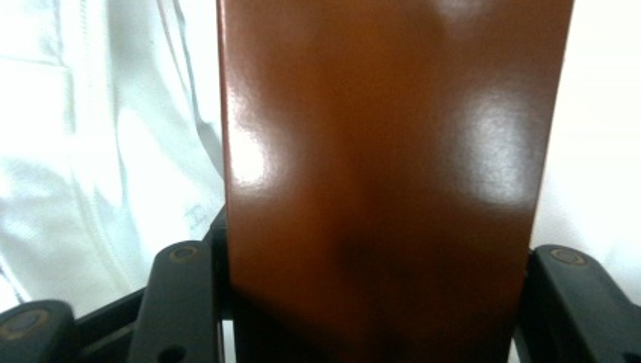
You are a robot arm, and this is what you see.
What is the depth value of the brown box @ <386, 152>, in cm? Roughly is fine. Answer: 6
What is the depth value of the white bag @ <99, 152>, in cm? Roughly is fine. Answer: 12
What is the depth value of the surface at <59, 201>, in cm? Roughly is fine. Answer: 12
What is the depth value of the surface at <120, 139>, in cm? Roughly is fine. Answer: 13
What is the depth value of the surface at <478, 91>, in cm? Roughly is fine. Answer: 6
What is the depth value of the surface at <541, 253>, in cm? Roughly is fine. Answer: 7
